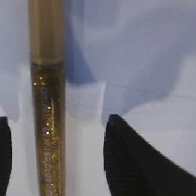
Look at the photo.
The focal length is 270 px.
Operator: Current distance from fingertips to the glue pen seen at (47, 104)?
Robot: 1.1 cm.
